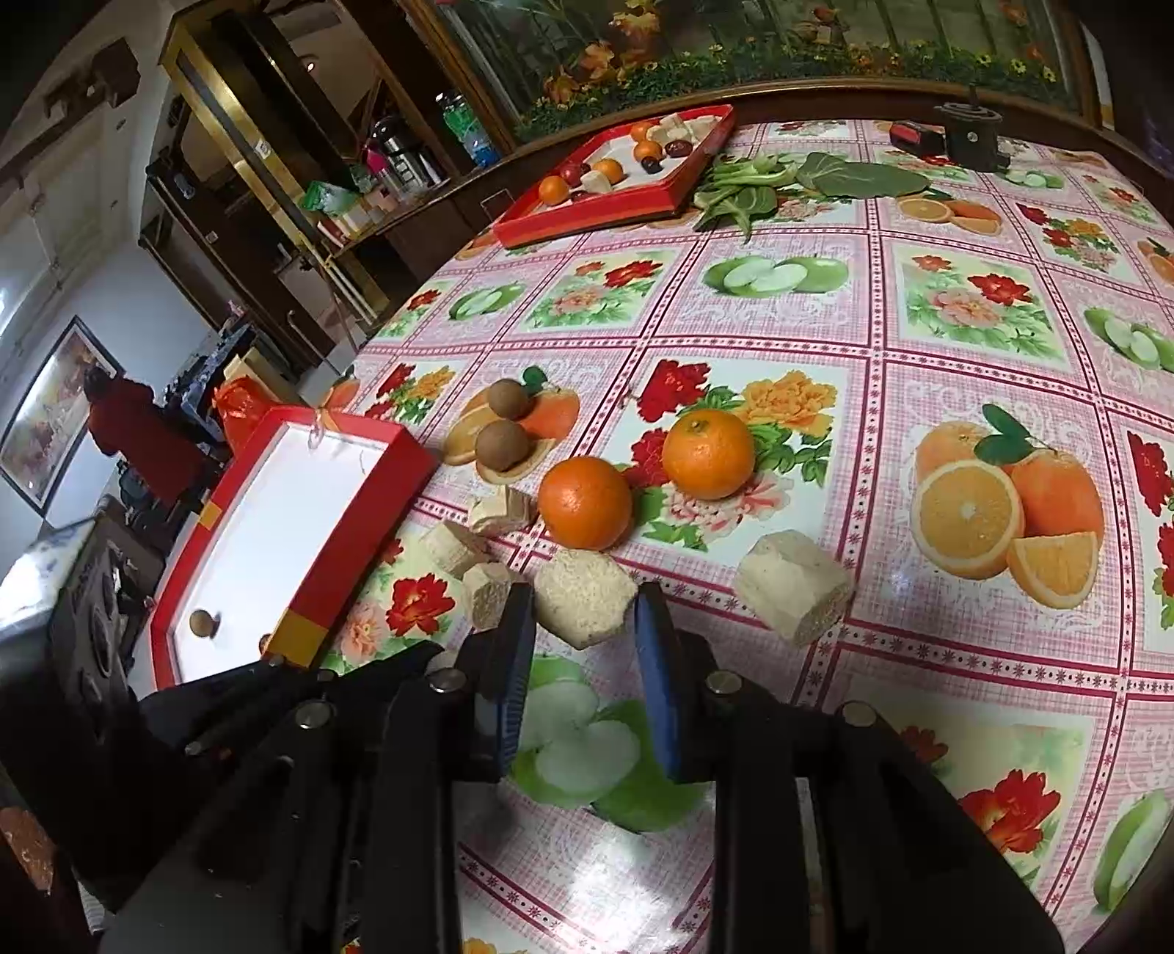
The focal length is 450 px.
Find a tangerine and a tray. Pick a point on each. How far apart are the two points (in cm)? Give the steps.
Tangerine: pixel (706, 455), depth ≈ 14.6 cm
Tray: pixel (642, 197), depth ≈ 30.5 cm
Difference across the image ≈ 21.8 cm
Depth difference = 30.5 - 14.6 = 15.9 cm
Total distance = √(difference across the image² + depth difference²) = √(21.8² + 15.9²) = 27.0 cm
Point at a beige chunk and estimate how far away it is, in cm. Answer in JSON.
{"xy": [789, 581], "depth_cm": 10.9}
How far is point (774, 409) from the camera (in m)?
0.17
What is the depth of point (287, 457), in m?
0.34
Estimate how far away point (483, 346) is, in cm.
31.1
